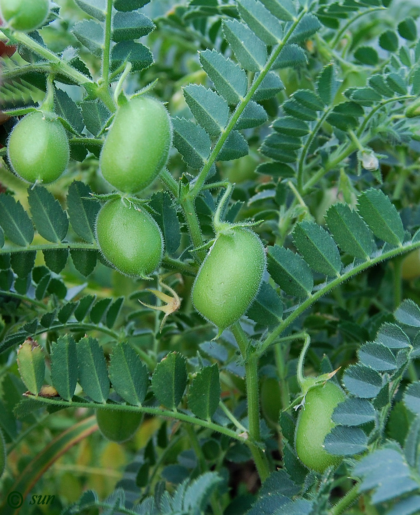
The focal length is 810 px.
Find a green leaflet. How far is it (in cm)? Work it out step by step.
Position in the image: (64, 366)
Edge pixels: (63, 336), (65, 400)
Apparent span = sqrt((65 - 63)^2 + (400 - 336)^2) = 64 px
Real span ≈ 1.5 cm
Distance from the camera = focal length * real span / apparent span = 810 * 1.5 / 64 = 19.0 cm
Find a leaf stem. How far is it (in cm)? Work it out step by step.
Position in the image: (145, 409)
Edge pixels: (28, 395), (247, 441)
Apparent span = sqrt((247 - 28)^2 + (441 - 395)^2) = 224 px
Real span ≈ 5.3 cm
Distance from the camera = focal length * real span / apparent span = 810 * 5.3 / 224 = 19.2 cm
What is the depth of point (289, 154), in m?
0.22
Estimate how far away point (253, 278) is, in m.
0.17
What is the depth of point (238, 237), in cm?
17.3
